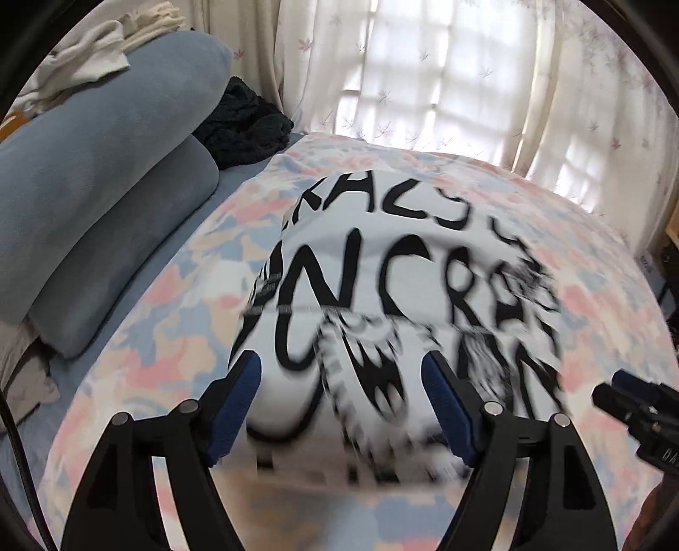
How far does the camera sit from the point at (549, 259)? A rough figure will do. -> Its depth is about 46 centimetres.
For this image, is the camera closer to the point at (242, 182) or not, when compared with the point at (306, 362)? -> No.
Is the camera more than 10 centimetres away from the point at (472, 243)? -> Yes.
The point at (440, 219) or the point at (150, 322), farther from camera? -> The point at (150, 322) is more distant.
